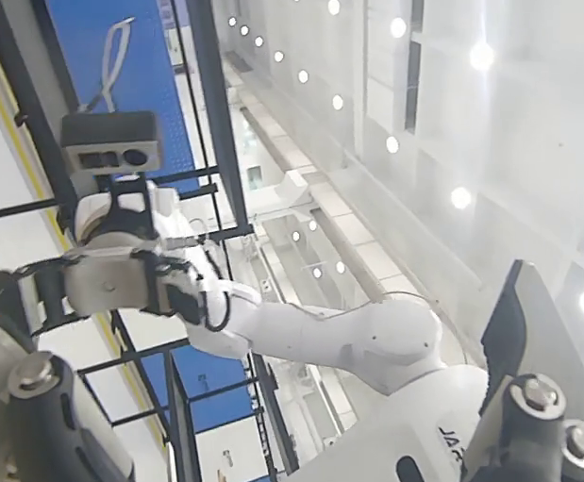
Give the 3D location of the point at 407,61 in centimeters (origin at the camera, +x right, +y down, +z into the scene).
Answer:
(134.4, -209.2, 526.0)

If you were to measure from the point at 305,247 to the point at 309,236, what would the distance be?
18.7cm

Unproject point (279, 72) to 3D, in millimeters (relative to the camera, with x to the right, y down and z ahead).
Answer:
(-191, -2629, 7047)

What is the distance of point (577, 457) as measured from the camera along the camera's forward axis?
75 mm

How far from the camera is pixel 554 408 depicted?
7.4 centimetres

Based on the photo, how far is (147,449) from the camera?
3.68 meters

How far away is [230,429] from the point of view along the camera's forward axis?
4.22 metres

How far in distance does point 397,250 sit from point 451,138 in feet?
5.80

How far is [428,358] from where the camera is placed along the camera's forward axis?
23.89 inches

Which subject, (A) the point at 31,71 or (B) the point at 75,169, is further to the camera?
(A) the point at 31,71

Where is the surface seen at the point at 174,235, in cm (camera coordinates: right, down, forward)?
(-11.1, -0.5, 42.7)

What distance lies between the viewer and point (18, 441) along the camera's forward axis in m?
0.07

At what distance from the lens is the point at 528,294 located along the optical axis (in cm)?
10.8

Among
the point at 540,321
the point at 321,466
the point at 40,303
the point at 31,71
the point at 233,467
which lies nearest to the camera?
the point at 540,321

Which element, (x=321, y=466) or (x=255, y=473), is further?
(x=255, y=473)

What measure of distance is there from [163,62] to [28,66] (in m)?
2.33

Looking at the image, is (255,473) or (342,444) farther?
(255,473)

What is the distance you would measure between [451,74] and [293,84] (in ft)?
9.19

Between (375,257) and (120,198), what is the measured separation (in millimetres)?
6075

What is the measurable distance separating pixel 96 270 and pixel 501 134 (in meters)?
5.07

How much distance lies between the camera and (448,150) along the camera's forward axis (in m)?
5.21

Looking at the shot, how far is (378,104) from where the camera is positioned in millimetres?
5858

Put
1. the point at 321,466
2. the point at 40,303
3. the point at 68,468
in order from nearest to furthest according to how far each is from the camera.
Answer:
the point at 68,468
the point at 40,303
the point at 321,466
